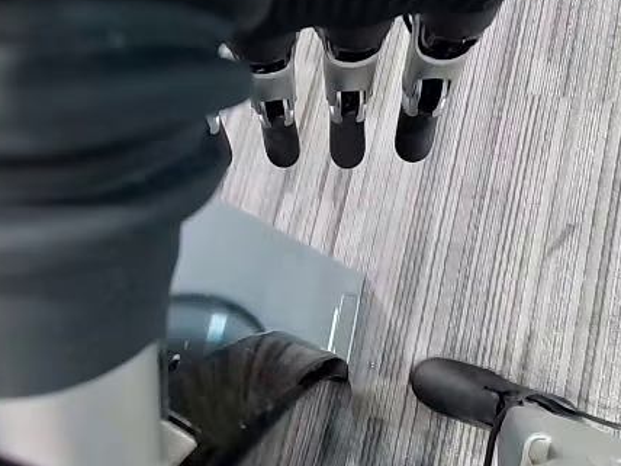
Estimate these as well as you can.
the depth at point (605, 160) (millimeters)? 586
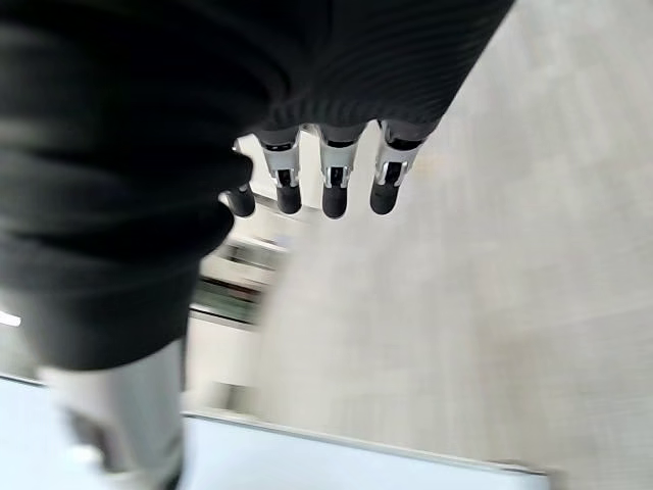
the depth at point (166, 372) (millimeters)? 87
